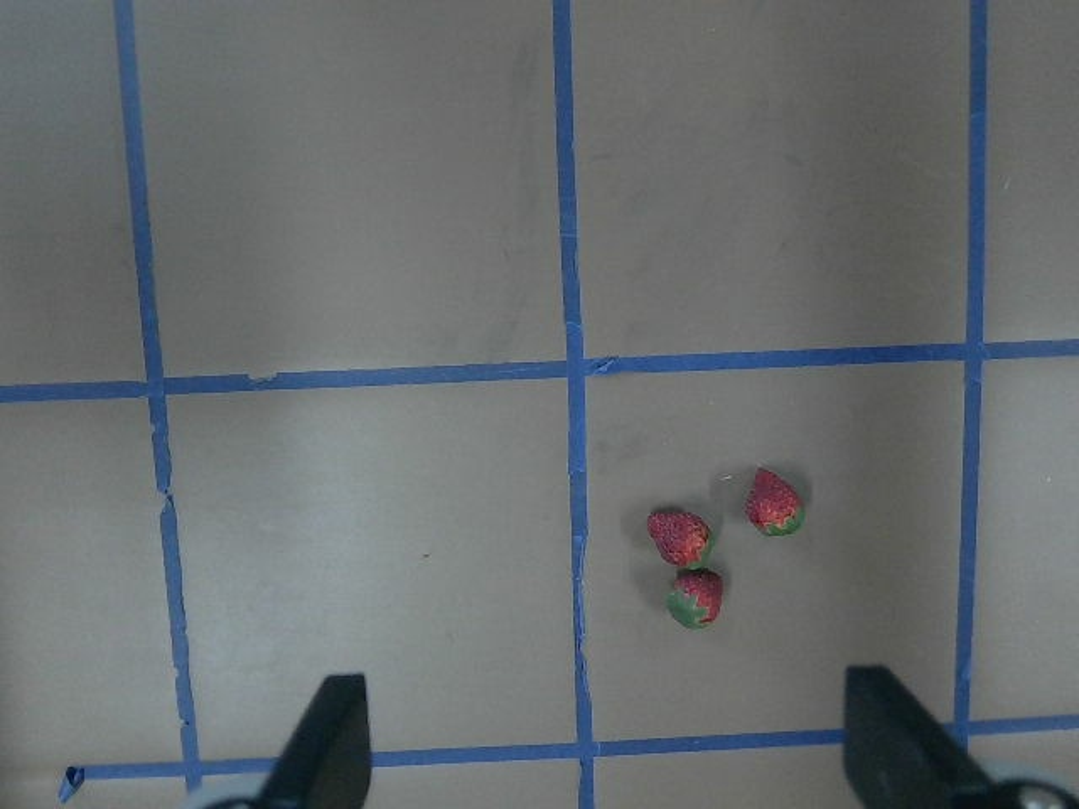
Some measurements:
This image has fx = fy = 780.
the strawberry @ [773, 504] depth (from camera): 444 mm
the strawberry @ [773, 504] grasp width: 34 mm
